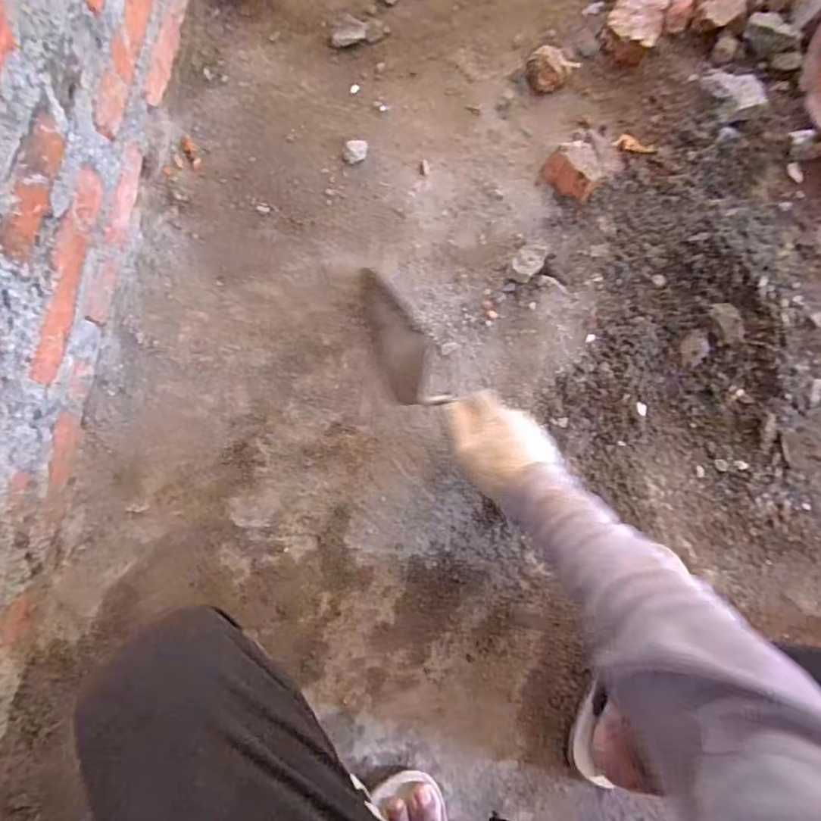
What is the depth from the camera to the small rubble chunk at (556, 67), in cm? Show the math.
Opposite edges: (563, 51), (530, 89)
True span parallel to the image plane: about 6.3 cm
Span in the image = sqrt((563 - 530)^2 + (89 - 51)^2) = 50 px
Focal length: about 550 px
Depth = focal length * true span / span in the image = 550 * 6.3 / 50 = 69.3 cm
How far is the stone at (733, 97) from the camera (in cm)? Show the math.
Opposite edges: (700, 88), (764, 88)
True span parallel to the image plane: about 8.1 cm
Span in the image = 764 - 700 = 64 px
Depth = focal length * true span / span in the image = 550 * 8.1 / 64 = 69.6 cm
